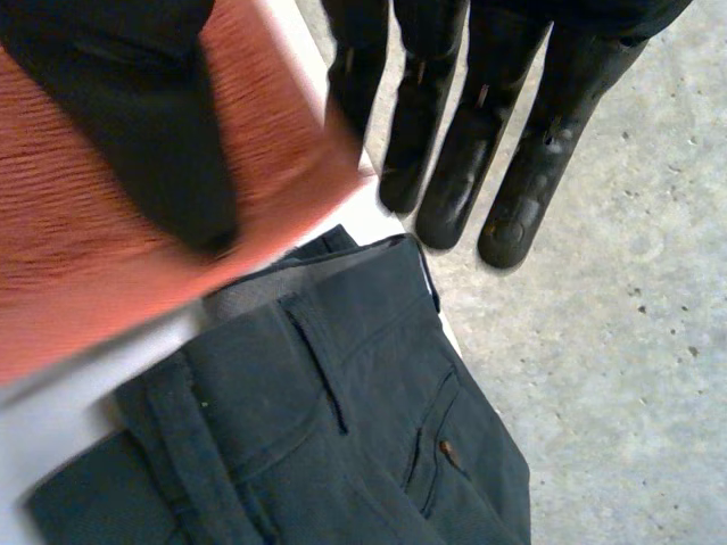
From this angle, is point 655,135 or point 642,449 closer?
point 655,135

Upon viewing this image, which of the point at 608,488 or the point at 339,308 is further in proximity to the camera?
the point at 608,488

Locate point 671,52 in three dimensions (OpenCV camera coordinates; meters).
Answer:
(0.281, -0.201, 0.406)

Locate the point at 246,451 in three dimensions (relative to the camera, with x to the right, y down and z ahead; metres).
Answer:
(-0.030, 0.046, 0.114)

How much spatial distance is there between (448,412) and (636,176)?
344 millimetres

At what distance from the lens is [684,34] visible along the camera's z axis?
15.71 inches

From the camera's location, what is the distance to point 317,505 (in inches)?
4.86

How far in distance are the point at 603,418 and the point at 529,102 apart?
0.387 m

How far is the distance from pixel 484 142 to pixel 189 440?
117 mm

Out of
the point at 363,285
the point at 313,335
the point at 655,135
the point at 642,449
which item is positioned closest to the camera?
the point at 313,335

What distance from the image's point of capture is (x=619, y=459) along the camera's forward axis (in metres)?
0.566

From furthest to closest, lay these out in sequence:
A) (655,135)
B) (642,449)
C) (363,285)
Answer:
(642,449) > (655,135) > (363,285)

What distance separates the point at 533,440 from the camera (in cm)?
59.0

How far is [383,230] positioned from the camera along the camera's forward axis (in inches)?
18.14

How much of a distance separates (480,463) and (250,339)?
18.7cm

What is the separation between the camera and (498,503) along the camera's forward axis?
9.80 inches

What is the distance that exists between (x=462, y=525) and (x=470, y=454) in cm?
5.9

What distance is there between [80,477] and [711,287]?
0.563m

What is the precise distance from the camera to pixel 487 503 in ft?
0.762

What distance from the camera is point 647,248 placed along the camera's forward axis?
0.471 m

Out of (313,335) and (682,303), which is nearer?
(313,335)

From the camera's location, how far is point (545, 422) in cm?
57.6

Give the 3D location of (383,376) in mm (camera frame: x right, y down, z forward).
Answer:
(9, 47, 205)
